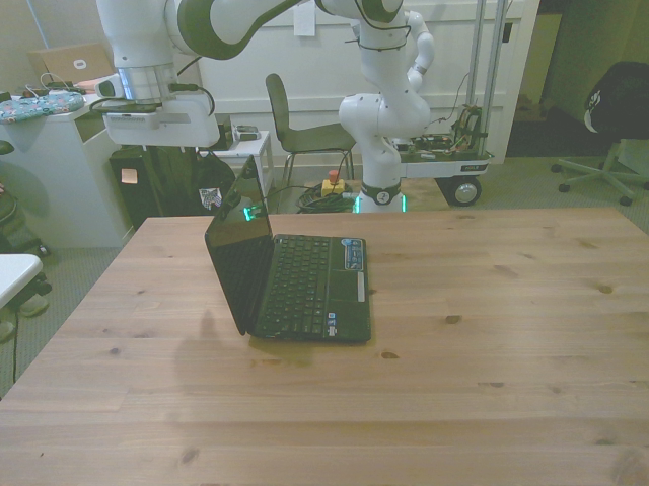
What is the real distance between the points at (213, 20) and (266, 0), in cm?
10.6
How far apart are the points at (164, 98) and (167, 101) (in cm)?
0.7
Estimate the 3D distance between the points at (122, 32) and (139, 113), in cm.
12.6
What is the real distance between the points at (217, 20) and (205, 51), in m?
0.047
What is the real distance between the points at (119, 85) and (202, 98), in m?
0.125
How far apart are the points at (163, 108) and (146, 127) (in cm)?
5.2
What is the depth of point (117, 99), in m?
0.637
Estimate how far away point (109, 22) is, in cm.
55.9
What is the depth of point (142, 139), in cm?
67.4
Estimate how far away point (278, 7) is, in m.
0.622
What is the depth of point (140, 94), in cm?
60.5
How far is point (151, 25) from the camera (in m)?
0.572
